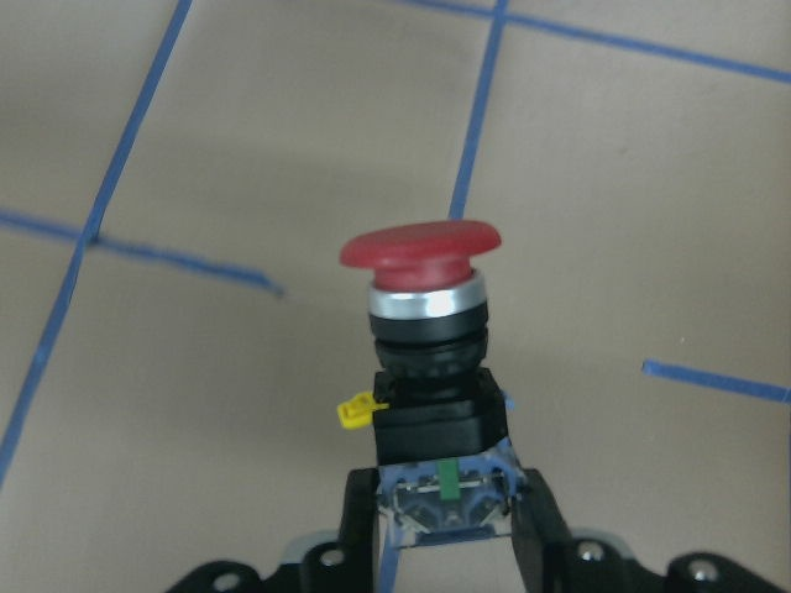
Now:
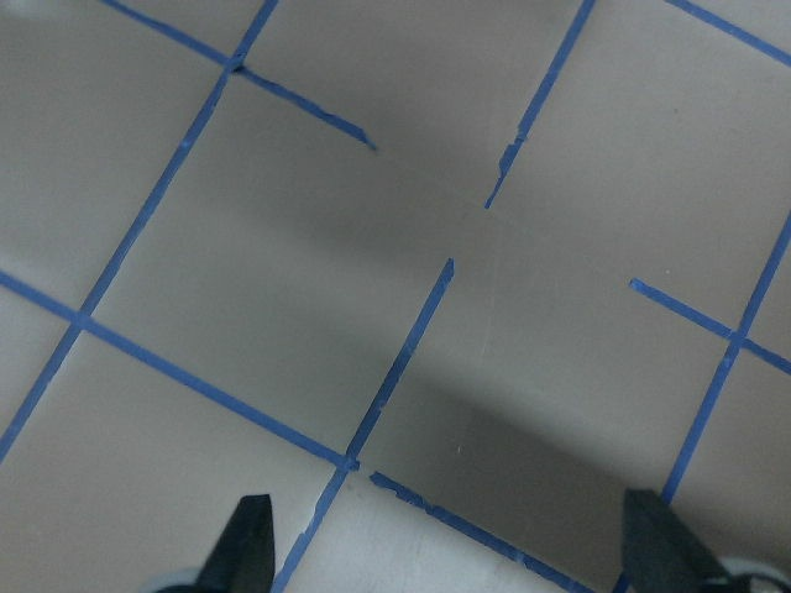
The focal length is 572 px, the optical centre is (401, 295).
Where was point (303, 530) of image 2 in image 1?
out of view
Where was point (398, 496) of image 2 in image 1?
out of view
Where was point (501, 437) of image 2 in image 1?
out of view
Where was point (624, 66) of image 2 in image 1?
[549, 117]
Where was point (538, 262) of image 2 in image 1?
[523, 374]
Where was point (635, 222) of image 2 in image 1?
[624, 291]
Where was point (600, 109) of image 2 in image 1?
[537, 171]
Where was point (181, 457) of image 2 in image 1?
out of view
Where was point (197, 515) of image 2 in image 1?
out of view
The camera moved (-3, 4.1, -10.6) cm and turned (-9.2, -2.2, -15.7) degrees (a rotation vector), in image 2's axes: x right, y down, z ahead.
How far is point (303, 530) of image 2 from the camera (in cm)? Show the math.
Same point in image 1: out of view, so can't triangulate
Depth by eye ~ 44.8 cm
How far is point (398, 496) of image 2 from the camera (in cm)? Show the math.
Same point in image 1: out of view, so can't triangulate
Depth by eye ~ 45.4 cm
